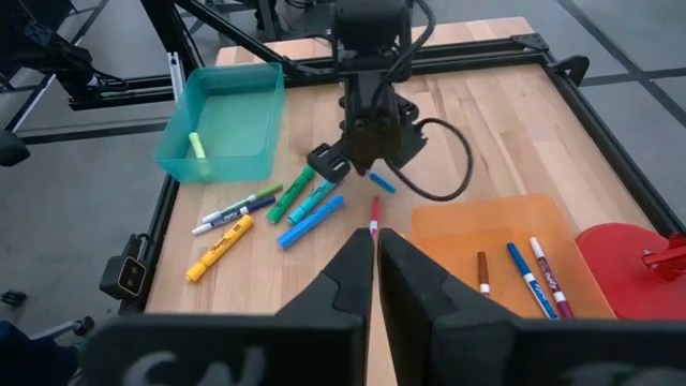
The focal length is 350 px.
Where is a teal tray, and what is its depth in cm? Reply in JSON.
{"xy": [229, 106], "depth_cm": 72.2}
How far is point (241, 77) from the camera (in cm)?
72.5
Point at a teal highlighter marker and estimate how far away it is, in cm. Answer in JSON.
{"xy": [298, 214], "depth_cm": 52.5}
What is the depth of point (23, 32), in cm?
63.7
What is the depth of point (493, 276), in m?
0.459
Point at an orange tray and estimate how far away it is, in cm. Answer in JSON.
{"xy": [458, 229], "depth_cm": 49.8}
